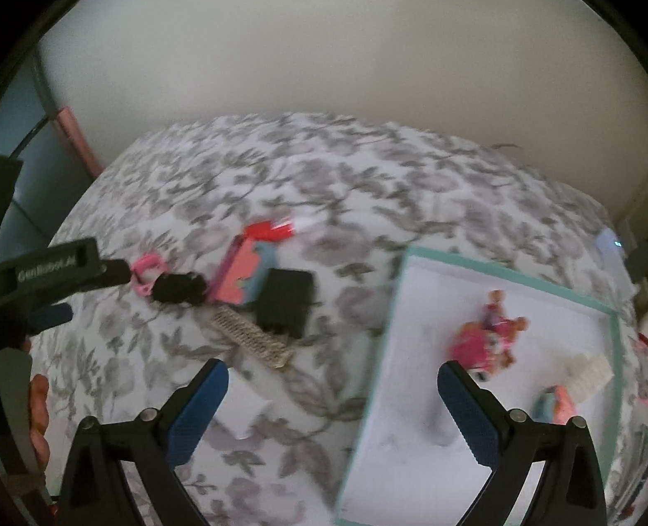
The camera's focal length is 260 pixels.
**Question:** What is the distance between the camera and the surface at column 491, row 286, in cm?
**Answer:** 21.3

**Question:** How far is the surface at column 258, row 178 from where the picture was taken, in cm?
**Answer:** 34.3

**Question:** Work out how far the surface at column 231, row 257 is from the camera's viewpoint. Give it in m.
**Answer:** 0.252

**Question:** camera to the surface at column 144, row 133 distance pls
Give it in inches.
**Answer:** 24.6

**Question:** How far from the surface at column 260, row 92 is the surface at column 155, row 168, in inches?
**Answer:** 11.1

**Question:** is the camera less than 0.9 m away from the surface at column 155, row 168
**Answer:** Yes.

